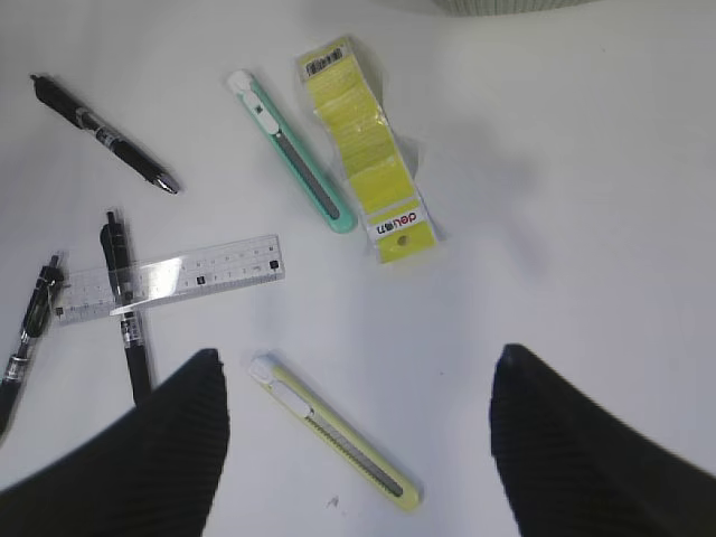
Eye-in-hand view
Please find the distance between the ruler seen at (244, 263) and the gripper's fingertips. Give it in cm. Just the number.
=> 25.0
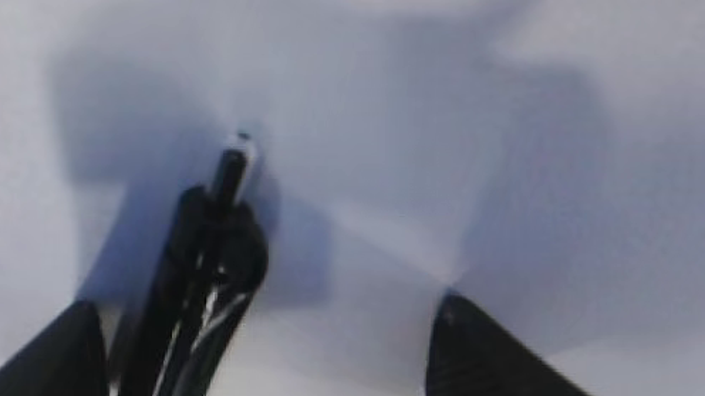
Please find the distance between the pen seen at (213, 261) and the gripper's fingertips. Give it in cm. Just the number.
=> 2.1
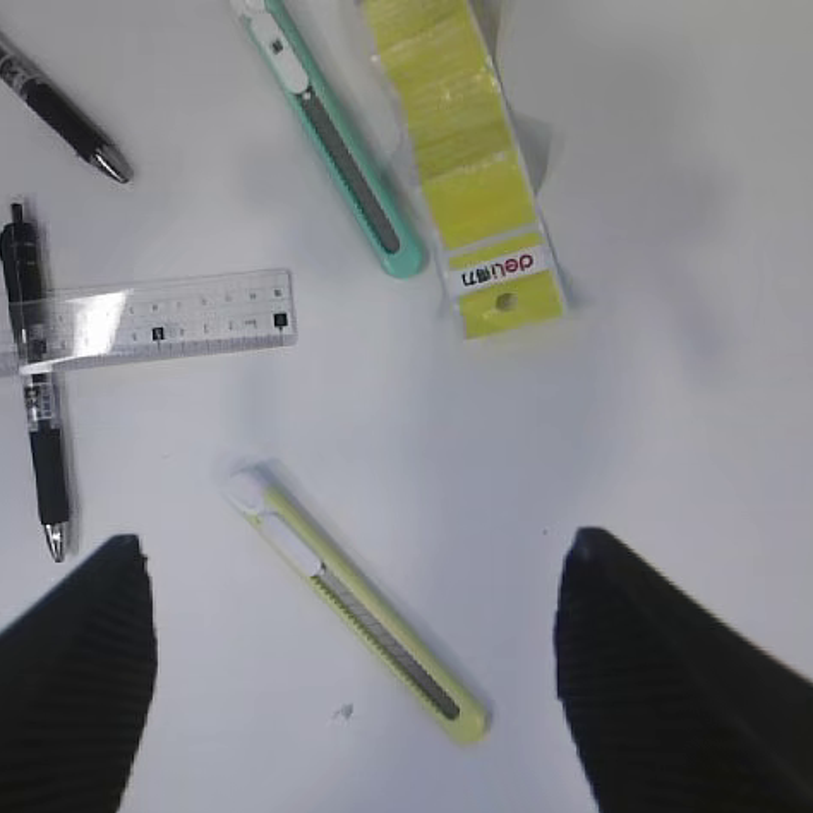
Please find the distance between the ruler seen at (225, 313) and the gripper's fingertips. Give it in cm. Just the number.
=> 22.0
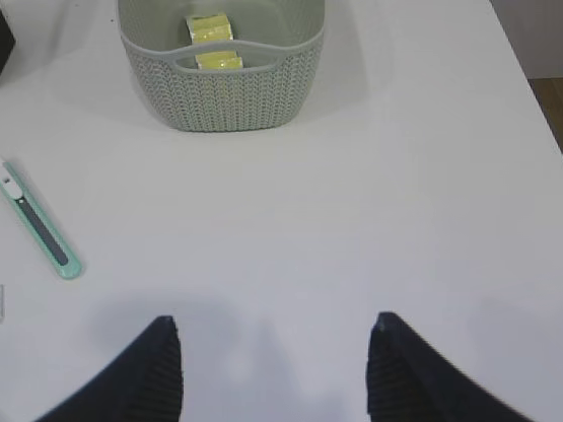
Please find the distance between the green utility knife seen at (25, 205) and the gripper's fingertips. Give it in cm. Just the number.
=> 30.7
